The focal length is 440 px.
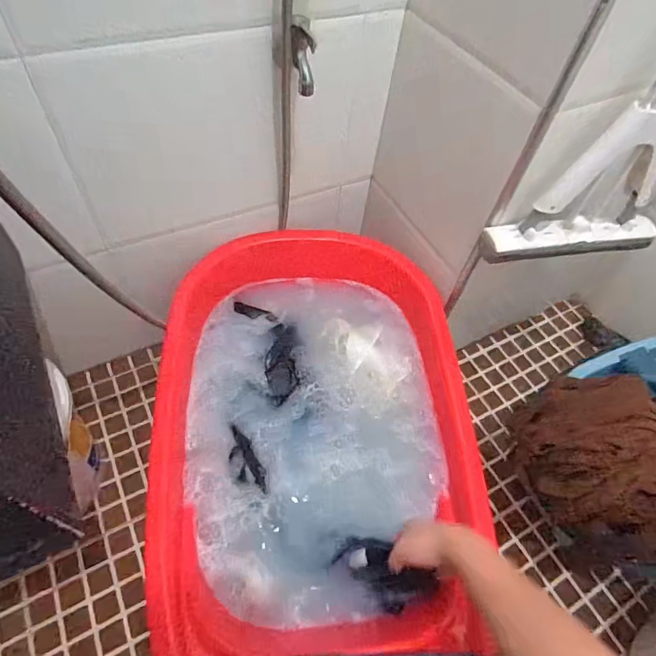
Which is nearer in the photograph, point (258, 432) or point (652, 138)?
point (652, 138)

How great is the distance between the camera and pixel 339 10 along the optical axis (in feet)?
2.016

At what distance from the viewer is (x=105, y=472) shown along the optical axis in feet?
2.650

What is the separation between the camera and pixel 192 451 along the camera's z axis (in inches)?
27.03

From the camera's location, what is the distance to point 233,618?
21.74 inches

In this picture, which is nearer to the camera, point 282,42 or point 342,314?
point 282,42

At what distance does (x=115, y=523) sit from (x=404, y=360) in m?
0.589

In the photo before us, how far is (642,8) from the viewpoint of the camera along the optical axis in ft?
1.665

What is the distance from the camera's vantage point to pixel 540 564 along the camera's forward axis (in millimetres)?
791

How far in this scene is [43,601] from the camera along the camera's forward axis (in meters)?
0.699

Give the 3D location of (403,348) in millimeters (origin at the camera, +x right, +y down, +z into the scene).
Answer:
(141, 39, 827)

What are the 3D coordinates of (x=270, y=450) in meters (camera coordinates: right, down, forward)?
(-0.090, 0.192, 0.691)

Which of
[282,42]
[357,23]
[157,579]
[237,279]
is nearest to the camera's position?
[157,579]

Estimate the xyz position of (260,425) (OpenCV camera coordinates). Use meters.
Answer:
(-0.110, 0.158, 0.712)

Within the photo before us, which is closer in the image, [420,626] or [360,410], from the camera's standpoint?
[420,626]

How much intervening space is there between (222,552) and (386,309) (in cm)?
51.1

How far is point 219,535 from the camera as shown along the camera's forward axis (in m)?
0.615

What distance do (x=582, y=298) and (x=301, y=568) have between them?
96.8 centimetres

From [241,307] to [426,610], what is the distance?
57.5 centimetres

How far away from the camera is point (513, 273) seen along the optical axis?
1.146m

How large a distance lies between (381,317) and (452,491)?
13.45 inches

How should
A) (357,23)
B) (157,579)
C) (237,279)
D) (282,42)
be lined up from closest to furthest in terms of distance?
(157,579), (282,42), (357,23), (237,279)

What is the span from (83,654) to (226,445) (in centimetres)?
37.6
